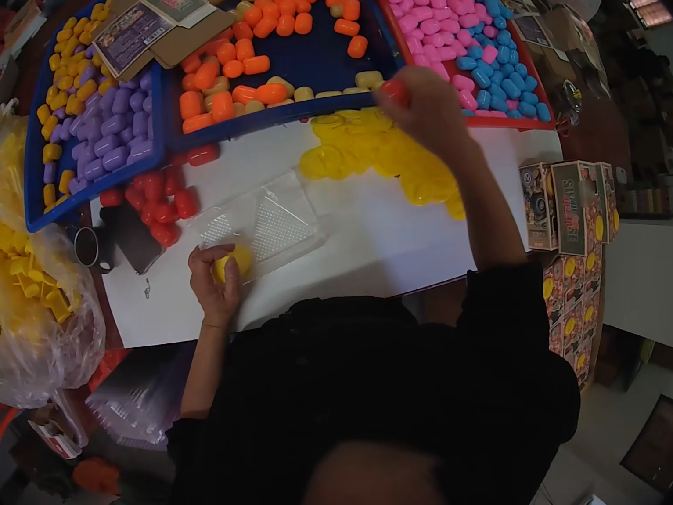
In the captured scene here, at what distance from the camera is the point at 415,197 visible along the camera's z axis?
43.6 cm

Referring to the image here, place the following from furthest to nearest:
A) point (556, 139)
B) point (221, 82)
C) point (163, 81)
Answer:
point (556, 139), point (221, 82), point (163, 81)

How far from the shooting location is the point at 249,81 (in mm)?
371

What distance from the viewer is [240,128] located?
361 mm

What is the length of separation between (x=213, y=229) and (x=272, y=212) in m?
0.096

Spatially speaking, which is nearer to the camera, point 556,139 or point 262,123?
point 262,123

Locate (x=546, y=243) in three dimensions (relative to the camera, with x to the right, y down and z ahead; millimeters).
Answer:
(437, -18, 435)

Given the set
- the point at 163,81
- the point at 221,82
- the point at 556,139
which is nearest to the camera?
the point at 163,81

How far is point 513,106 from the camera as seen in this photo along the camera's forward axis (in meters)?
0.428

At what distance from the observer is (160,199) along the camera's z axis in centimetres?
34.4

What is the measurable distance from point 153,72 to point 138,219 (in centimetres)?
24.1

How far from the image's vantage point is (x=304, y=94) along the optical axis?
36.7 cm

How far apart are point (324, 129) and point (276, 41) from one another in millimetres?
209

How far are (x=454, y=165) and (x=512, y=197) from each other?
0.341 metres

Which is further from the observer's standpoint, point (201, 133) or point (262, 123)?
point (262, 123)

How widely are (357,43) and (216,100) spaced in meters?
0.262

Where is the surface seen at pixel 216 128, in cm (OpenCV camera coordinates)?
(-17.5, -18.2, 33.8)

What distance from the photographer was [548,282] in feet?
1.552

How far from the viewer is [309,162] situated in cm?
39.3

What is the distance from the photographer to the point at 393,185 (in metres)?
0.436

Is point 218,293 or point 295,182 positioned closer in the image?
point 218,293

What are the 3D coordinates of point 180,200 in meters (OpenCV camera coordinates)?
(-0.235, -0.079, 0.354)

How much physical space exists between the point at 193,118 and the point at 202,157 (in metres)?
0.068
